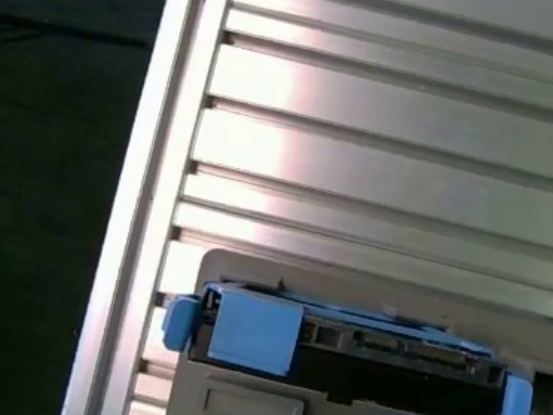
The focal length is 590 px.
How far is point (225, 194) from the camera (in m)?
0.342
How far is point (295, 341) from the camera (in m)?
0.183
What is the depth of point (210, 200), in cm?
34.3
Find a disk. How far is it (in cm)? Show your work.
Pixel: (351, 357)
Opposite edges: (170, 305), (530, 406)
Size in pixels = √((530 − 170)² + (406 − 305)²) = 374 px
Actual size ≈ 11.3 cm
Depth = focal length × actual size ÷ size in pixels = 590 × 11.3 ÷ 374 = 17.8 cm
